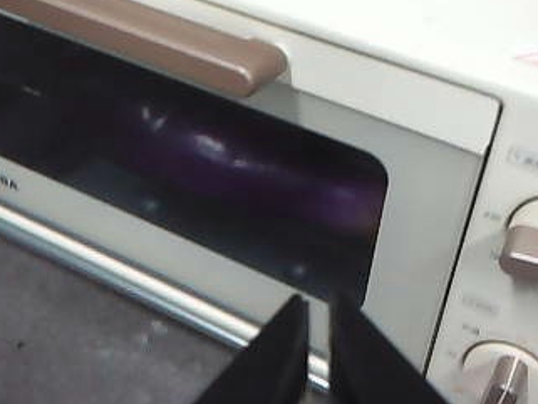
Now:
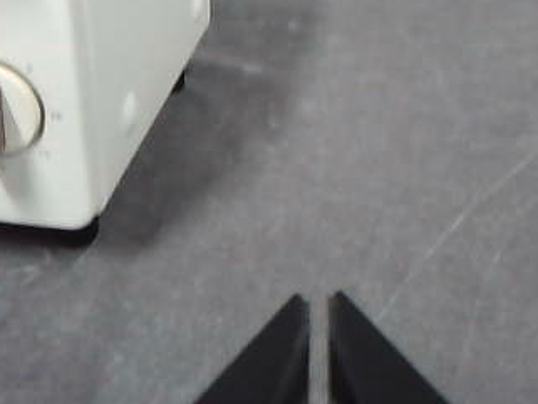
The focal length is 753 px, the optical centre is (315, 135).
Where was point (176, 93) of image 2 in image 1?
out of view
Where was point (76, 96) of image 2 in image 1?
out of view
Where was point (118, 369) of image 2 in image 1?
out of view
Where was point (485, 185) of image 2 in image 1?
out of view
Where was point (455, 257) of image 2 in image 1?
out of view
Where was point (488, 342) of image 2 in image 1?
out of view
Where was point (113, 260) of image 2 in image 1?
out of view
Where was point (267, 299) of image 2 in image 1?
out of view
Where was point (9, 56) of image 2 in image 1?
out of view
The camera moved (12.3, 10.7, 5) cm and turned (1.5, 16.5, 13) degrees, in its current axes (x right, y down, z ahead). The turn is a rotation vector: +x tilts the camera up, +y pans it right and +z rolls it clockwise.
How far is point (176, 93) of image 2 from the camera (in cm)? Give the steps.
In image 1: out of view, so can't triangulate
Depth ~ 44.9 cm
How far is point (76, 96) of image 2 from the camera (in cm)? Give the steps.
In image 1: out of view, so can't triangulate
Depth ~ 26.3 cm
